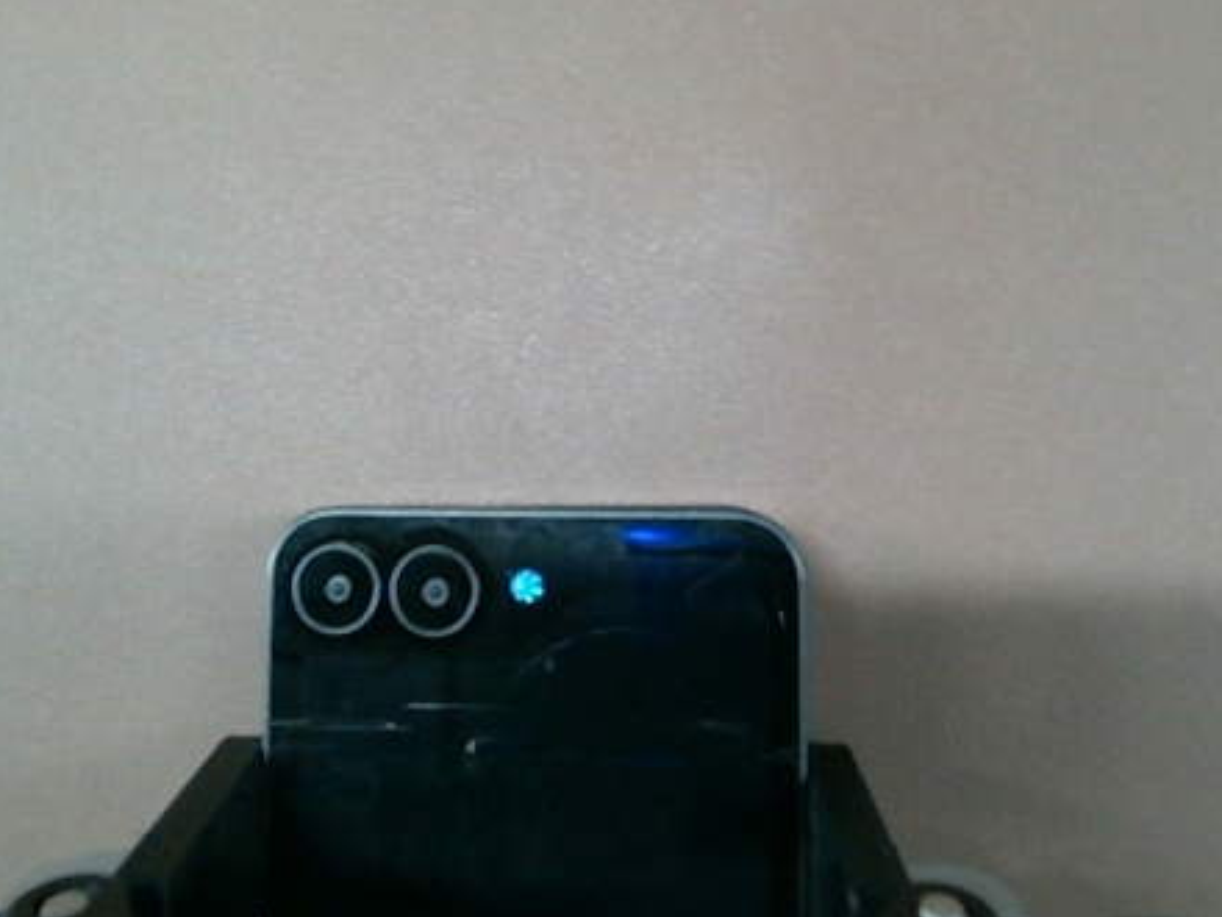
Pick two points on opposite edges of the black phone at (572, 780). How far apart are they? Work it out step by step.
Real span ≈ 7.0 cm
Edge pixels: (270, 780), (804, 780)
Apparent span = 804 − 270 = 534 px
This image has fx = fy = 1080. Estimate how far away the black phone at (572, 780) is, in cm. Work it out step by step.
Depth = focal length × real span / apparent span = 1080 × 7.0 / 534 = 14.2 cm
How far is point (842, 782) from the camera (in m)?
0.137
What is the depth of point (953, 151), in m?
0.158
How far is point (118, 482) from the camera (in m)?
0.168
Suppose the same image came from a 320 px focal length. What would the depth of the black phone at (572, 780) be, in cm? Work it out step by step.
Depth = focal length × real span / apparent span = 320 × 7.0 / 534 = 4.2 cm
